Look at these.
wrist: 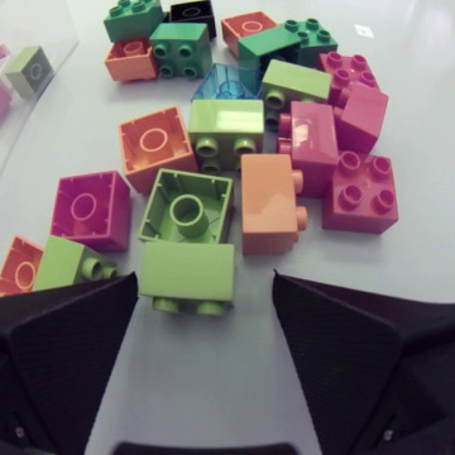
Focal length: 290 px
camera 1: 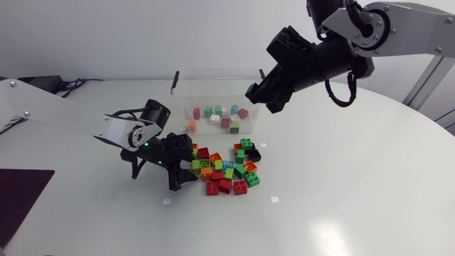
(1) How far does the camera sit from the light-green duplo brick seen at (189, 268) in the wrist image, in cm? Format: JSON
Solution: {"result_cm": 9.3}
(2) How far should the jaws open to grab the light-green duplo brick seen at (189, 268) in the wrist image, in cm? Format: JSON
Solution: {"result_cm": 2.1}
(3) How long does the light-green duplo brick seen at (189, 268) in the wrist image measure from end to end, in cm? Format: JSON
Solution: {"result_cm": 3.1}
